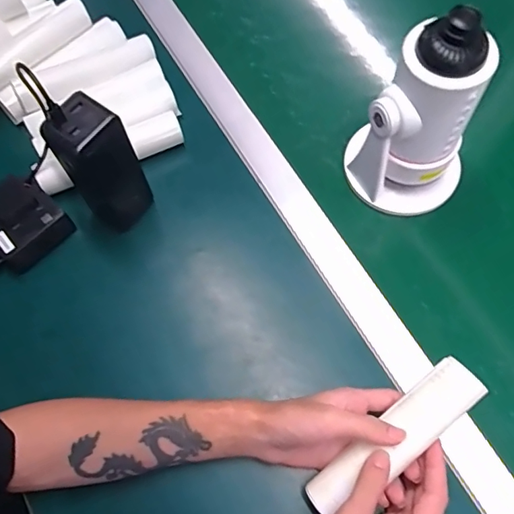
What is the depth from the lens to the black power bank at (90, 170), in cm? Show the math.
Edges: (62, 103), (141, 219)
Real size across the line of sight ≈ 13.6 cm
Size in pixels = √((141 − 62)² + (219 − 103)²) = 140 px
Focal length ≈ 480 px
Distance = focal length × real size ÷ size in pixels = 480 × 13.6 ÷ 140 = 46.6 cm
